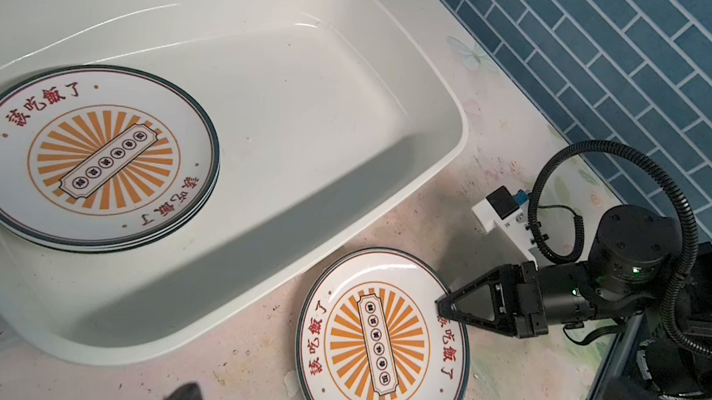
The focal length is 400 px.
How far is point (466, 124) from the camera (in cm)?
50.7
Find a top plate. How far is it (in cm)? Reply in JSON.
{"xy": [93, 147], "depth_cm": 35.9}
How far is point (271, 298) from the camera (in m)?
0.39
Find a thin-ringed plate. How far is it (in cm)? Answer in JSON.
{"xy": [382, 358], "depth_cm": 40.2}
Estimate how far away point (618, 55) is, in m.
0.73
